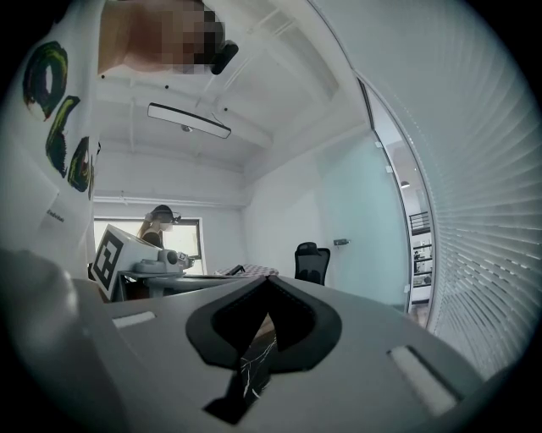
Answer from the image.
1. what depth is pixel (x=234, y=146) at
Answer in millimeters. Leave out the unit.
2741
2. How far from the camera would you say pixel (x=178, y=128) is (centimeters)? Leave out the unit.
185.2
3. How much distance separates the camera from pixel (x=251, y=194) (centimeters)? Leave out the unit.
308.5
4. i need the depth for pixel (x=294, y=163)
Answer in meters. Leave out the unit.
2.205
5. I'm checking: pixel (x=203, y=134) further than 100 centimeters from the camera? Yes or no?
Yes.
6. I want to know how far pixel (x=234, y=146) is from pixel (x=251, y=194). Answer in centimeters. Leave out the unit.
123.6
